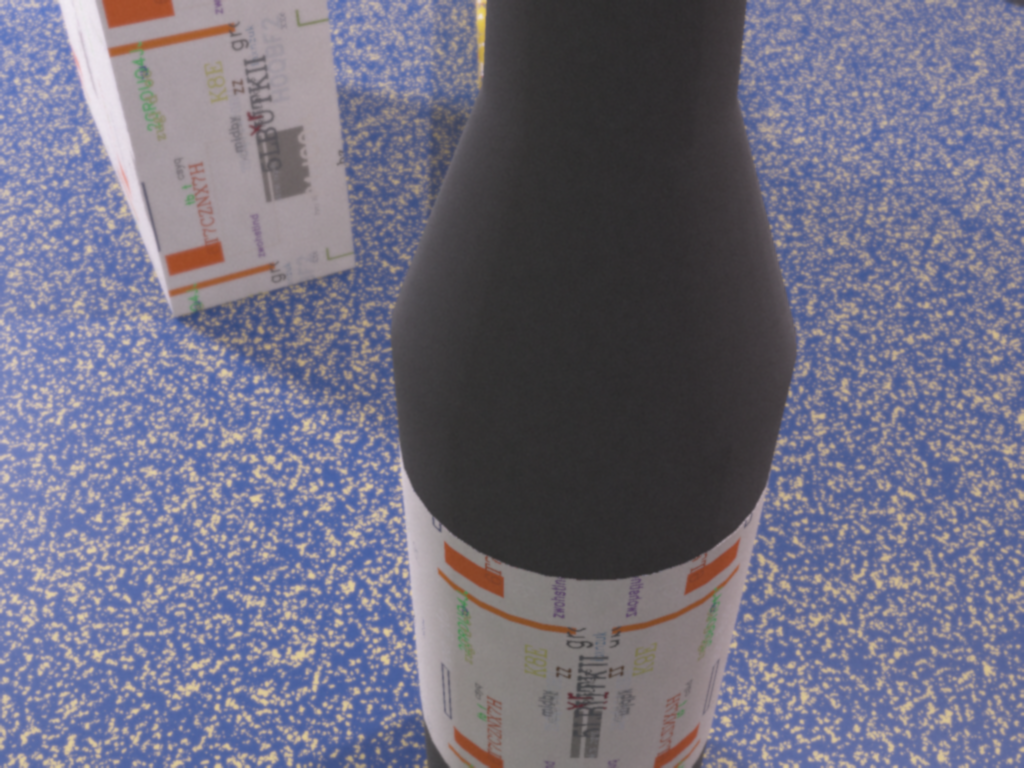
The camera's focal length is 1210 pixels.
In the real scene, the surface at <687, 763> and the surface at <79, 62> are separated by 353 mm, point to point.
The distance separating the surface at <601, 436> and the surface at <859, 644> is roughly 174 mm.
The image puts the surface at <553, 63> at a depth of 134 mm.
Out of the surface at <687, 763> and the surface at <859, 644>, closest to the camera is the surface at <687, 763>.
